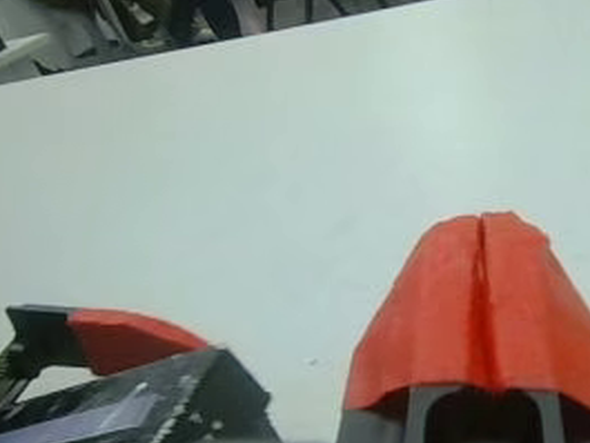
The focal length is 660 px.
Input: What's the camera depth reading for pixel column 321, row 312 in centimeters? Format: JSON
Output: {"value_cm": 27}
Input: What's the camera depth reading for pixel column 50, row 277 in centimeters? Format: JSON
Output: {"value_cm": 40}
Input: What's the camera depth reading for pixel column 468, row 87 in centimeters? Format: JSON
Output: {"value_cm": 42}
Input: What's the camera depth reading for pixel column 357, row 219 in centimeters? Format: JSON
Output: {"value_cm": 33}
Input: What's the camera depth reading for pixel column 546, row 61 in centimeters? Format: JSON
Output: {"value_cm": 41}
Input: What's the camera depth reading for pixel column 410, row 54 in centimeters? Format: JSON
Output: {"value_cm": 51}
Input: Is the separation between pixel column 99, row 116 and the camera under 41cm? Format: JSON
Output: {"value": false}
